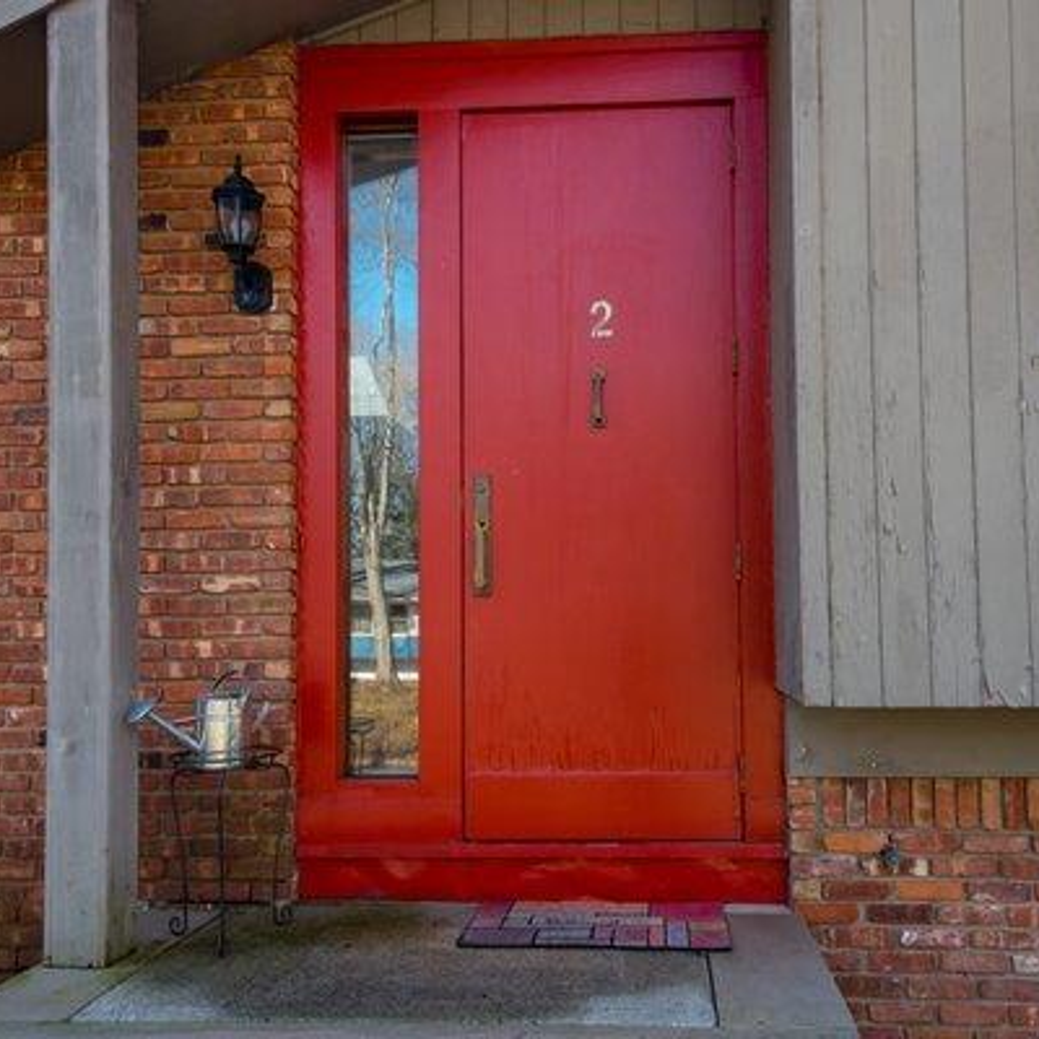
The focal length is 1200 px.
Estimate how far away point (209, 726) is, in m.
3.297
